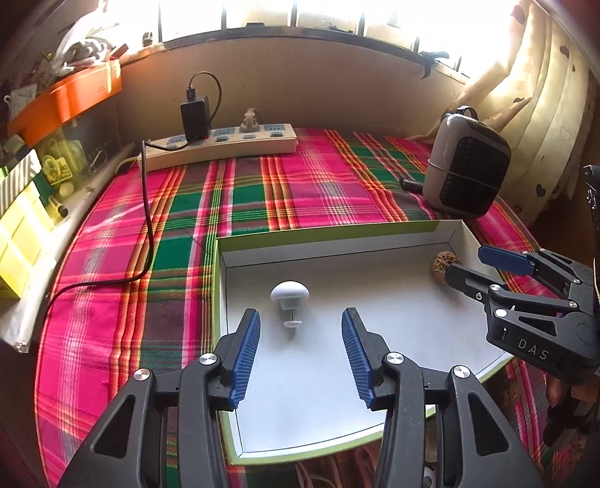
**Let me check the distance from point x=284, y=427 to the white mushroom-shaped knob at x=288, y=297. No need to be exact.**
Around 3 in

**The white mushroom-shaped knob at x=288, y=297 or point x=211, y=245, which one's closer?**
The white mushroom-shaped knob at x=288, y=297

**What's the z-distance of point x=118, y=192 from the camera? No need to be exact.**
Around 10 in

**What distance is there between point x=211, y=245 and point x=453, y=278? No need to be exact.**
Around 8 in

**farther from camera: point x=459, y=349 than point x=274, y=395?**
Yes

